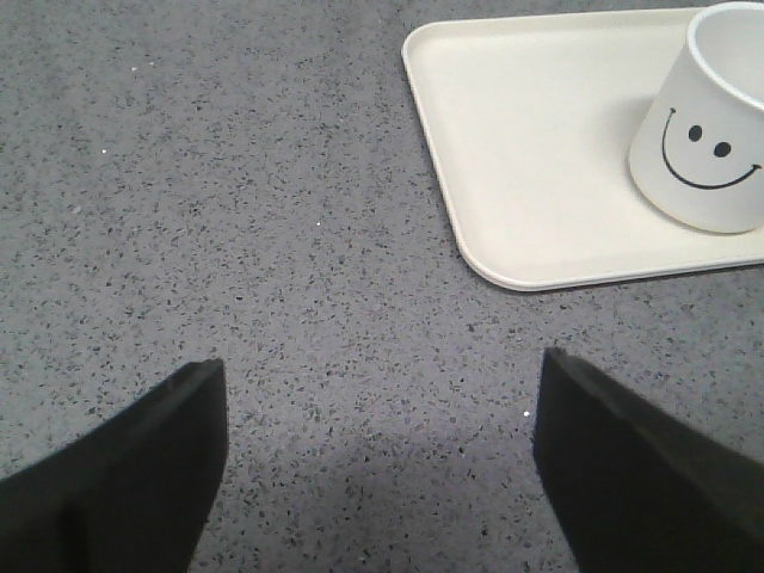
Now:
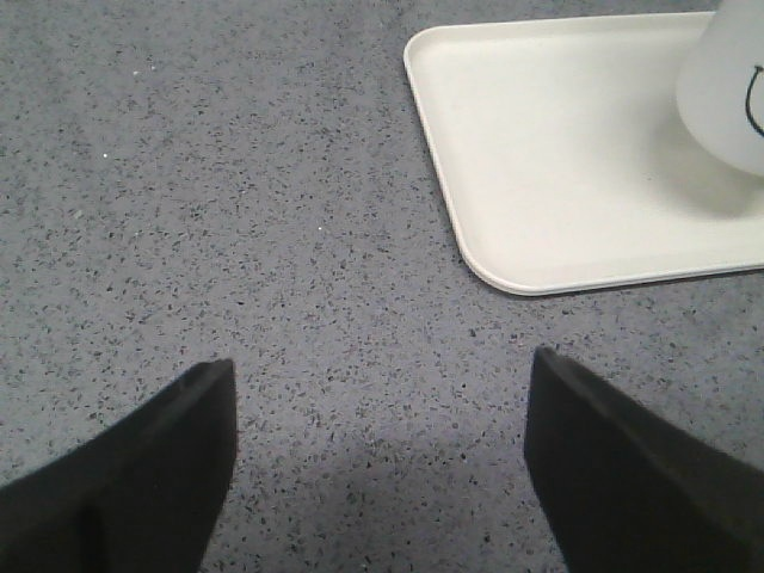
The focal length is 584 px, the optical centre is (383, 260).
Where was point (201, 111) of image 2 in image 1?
[199, 107]
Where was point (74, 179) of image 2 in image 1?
[73, 175]
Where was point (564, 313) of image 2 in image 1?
[561, 308]
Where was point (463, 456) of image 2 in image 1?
[461, 450]
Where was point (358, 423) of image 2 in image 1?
[356, 417]
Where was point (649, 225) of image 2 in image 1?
[648, 220]
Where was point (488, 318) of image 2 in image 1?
[486, 312]
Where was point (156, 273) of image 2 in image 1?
[155, 269]
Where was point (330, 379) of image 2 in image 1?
[328, 373]
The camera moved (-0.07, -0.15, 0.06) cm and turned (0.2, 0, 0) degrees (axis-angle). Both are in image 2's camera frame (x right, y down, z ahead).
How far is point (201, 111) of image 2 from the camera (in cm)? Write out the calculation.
Match in image 1: (199, 107)
Lens distortion: small
With the camera's turn undone = (199, 107) rotated by (-0.2, 0, 0) degrees = (199, 109)
Disparity in x = 199 - 201 = -2 px, too small to triangulate
Depth ≈ 36.7 cm
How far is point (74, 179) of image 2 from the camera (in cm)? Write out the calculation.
Match in image 1: (73, 175)
Lens distortion: small
With the camera's turn undone = (73, 175) rotated by (-0.2, 0, 0) degrees = (73, 177)
Disparity in y = 177 - 179 = -2 px, too small to triangulate
Depth ≈ 32.9 cm
